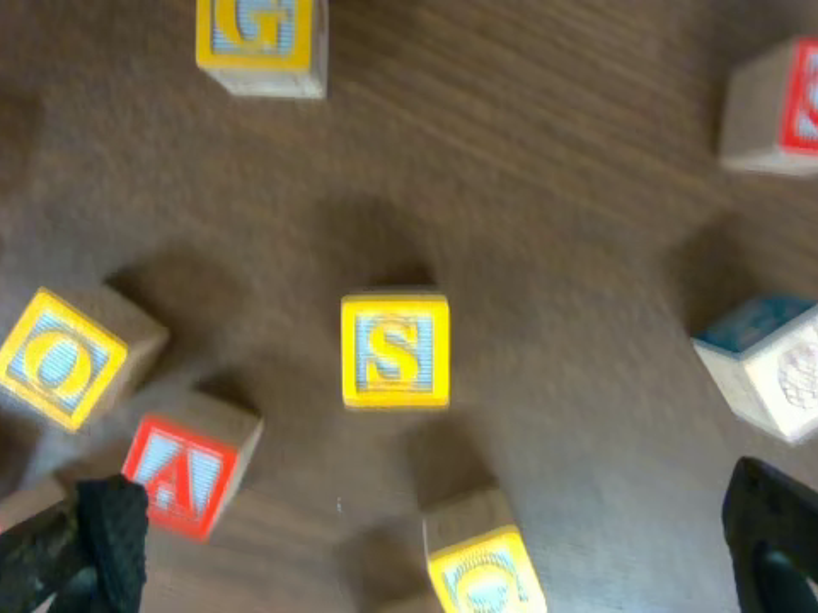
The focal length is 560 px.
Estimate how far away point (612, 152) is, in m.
0.182
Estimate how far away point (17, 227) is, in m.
0.182
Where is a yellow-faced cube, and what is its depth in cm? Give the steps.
Pixel: (396, 324)
Opposite edges: (395, 295), (395, 407)
Size in the image = 407 - 295 = 112 px
Actual size: about 3.3 cm
Distance from the camera = focal length * actual size / size in the image = 560 * 3.3 / 112 = 16.5 cm
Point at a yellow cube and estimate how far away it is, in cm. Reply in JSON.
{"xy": [259, 34], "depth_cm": 14.7}
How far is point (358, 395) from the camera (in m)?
0.160
